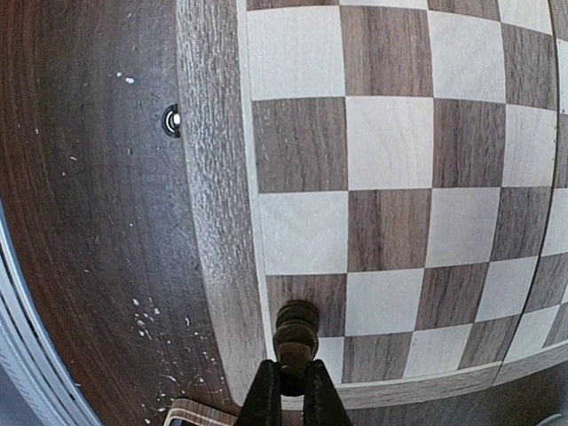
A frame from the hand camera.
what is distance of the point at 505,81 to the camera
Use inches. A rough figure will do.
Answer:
3 in or so.
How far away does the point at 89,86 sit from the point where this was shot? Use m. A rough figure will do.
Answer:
The camera is 0.11 m from the point at 89,86.
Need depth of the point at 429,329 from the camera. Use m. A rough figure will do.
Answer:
Somewhere near 0.11 m.
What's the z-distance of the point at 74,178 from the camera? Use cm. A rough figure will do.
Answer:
I'd estimate 13 cm.
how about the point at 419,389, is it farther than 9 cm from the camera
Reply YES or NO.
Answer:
YES.
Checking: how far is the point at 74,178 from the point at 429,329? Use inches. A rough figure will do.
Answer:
It's about 7 in.
